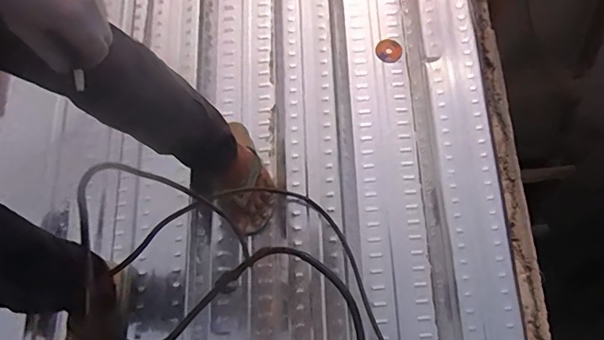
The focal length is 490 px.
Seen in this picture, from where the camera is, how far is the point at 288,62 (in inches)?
45.84

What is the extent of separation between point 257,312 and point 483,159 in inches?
22.63

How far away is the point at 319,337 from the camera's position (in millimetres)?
920

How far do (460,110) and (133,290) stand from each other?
0.785 metres

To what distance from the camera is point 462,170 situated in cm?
100.9

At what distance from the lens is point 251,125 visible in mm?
1184

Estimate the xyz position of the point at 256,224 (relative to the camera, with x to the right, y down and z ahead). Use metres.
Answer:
(-0.096, 0.118, 1.065)

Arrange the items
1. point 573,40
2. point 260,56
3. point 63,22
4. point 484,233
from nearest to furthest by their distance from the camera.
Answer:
point 63,22
point 484,233
point 260,56
point 573,40

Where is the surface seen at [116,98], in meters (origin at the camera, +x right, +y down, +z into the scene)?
(-0.265, -0.101, 0.762)

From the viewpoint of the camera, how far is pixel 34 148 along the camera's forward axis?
52.61 inches

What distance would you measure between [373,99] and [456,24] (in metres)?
0.274

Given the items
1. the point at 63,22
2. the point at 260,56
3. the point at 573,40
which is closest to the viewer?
the point at 63,22

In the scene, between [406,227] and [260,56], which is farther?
[260,56]

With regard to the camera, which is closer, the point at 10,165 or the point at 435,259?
the point at 435,259

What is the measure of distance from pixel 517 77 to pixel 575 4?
443 millimetres

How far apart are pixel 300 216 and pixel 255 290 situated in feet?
0.582

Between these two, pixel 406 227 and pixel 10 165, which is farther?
pixel 10 165

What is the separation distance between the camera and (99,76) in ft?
2.358

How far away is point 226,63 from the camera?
126.4 centimetres

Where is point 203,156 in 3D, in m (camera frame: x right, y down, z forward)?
(-0.170, -0.022, 0.898)

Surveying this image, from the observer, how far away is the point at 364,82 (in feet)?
3.823

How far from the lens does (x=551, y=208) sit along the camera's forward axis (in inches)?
85.31

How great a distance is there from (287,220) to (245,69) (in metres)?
0.433
